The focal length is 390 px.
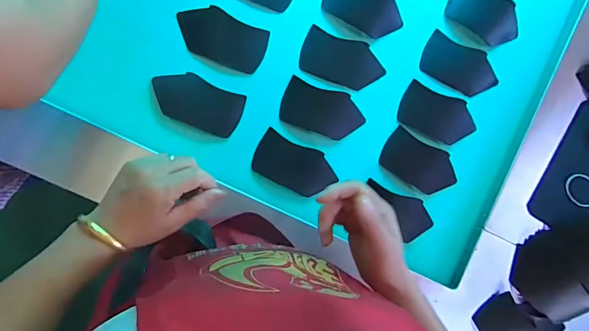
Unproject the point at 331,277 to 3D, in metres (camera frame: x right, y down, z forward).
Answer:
(0.036, 0.108, 0.378)

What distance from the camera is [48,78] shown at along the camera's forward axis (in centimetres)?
36.2

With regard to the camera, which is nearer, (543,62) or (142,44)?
(142,44)

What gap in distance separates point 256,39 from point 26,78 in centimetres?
31.3

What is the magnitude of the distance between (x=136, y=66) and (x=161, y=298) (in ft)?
1.306

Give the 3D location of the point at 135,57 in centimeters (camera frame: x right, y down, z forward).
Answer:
(-22.5, -15.3, 55.5)

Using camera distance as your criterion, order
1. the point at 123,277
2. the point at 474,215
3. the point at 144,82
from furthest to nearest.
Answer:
1. the point at 474,215
2. the point at 144,82
3. the point at 123,277

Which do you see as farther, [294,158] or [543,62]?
[543,62]

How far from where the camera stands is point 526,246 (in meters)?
0.628

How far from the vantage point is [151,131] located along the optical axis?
0.551 metres

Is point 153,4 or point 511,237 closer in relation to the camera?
point 153,4

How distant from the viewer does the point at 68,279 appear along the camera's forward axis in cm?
35.9

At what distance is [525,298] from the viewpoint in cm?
62.7

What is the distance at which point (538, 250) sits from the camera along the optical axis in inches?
24.64

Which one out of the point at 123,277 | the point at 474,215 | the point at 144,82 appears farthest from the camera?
the point at 474,215

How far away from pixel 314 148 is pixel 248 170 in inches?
4.16

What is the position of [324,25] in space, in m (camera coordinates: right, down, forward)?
(0.045, -0.212, 0.594)

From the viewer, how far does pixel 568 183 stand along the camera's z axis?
646mm

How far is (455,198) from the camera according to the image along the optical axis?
63.8cm

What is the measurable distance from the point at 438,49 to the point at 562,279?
1.357ft

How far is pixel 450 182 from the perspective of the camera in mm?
631

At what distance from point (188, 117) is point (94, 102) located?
0.405 ft

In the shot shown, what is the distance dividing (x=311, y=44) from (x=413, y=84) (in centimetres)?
17.1
